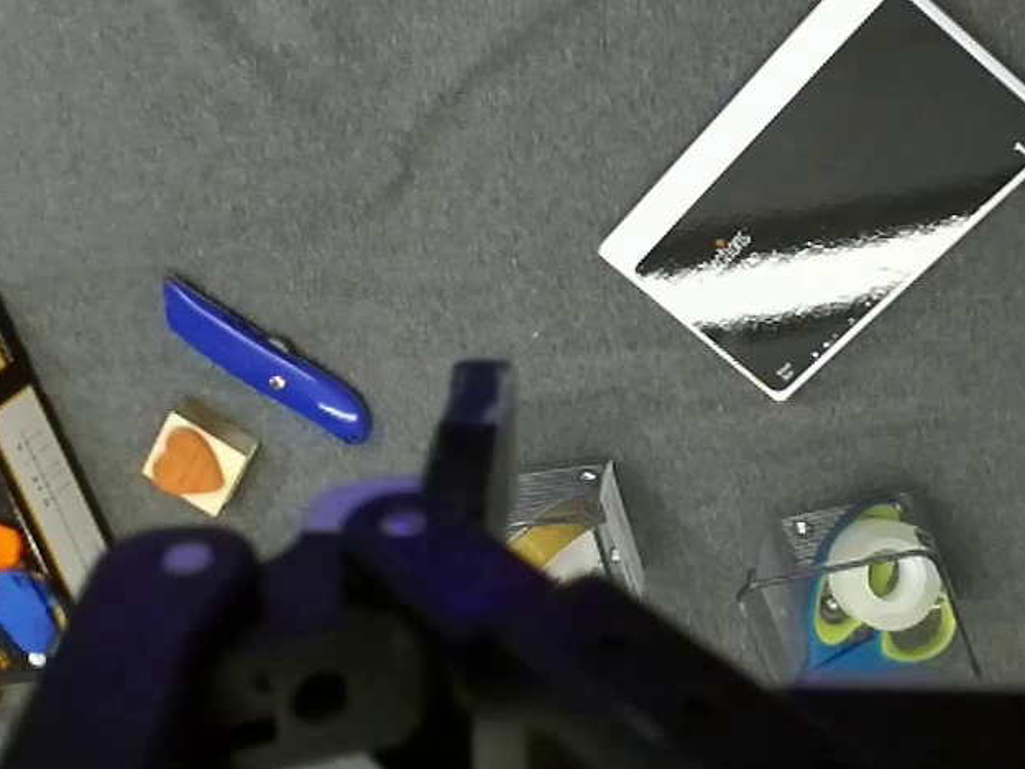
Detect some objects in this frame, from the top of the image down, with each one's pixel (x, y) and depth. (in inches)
blue box cutter: [261, 360], 26.6 in
ribbon spool: [915, 585], 23.6 in

